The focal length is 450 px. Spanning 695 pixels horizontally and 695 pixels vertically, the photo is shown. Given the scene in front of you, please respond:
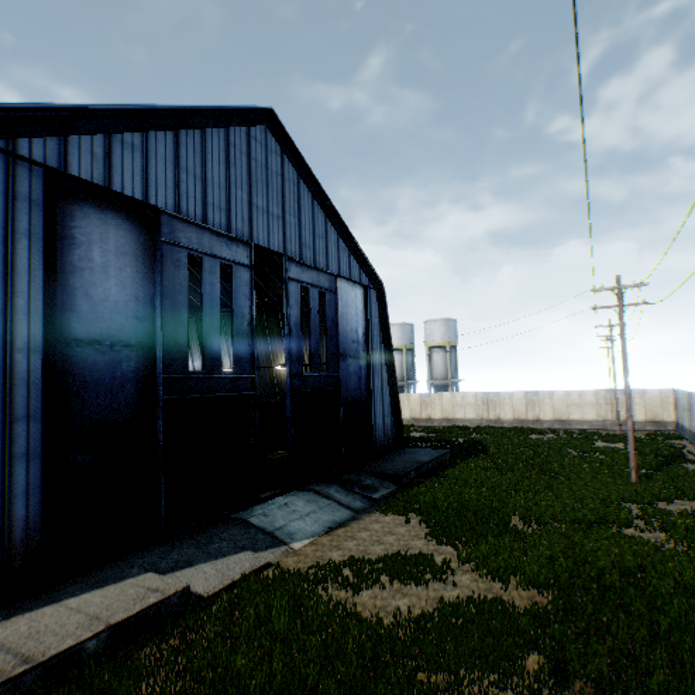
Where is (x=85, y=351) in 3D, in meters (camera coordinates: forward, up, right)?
(12.70, -0.12, -7.54)

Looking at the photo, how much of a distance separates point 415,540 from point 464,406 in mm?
35068

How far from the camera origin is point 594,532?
1443cm

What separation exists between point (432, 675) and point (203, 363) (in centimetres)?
1143

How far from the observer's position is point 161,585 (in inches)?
415

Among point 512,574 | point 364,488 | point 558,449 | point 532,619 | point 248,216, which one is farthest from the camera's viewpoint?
point 558,449

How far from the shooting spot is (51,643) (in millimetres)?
8193

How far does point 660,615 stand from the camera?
9089 mm

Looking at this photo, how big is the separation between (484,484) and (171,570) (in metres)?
15.2

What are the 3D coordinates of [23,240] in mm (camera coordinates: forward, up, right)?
(11025, 2678, -8109)

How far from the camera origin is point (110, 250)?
1363 centimetres

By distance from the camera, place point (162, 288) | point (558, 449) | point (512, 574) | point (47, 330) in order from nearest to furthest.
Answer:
point (47, 330)
point (512, 574)
point (162, 288)
point (558, 449)

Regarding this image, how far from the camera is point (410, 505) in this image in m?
18.8

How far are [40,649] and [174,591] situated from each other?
2744 millimetres

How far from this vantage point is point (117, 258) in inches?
544

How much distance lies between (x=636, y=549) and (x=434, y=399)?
37.1 meters

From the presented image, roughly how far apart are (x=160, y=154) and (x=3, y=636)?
13.7m

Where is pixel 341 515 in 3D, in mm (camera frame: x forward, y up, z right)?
(17806, -6645, -247)

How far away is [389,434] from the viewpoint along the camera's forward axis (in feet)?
98.0

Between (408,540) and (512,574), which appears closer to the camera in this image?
(512,574)

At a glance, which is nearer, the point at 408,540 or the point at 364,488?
the point at 408,540

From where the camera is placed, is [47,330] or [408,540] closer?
[47,330]

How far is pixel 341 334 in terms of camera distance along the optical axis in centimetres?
2503
